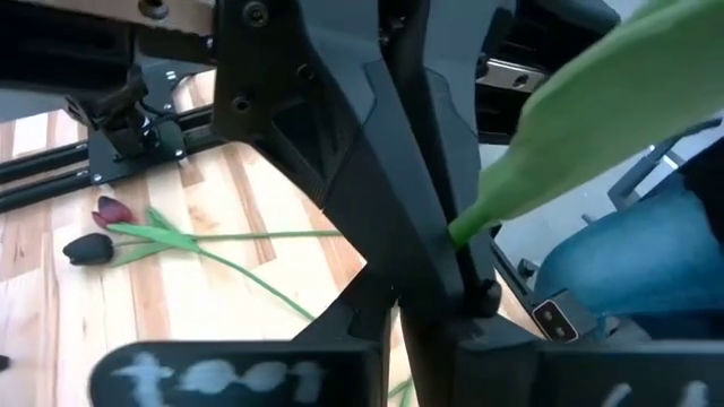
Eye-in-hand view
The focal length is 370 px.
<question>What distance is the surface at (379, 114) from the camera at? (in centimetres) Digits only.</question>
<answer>7</answer>
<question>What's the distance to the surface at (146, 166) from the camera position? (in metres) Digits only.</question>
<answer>0.49</answer>
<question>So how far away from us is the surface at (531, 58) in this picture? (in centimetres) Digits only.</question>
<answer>13</answer>
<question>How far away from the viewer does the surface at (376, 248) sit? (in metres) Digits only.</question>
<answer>0.08</answer>
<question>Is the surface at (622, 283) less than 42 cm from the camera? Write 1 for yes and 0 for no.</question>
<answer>0</answer>
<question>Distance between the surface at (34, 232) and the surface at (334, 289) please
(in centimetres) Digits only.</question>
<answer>39</answer>
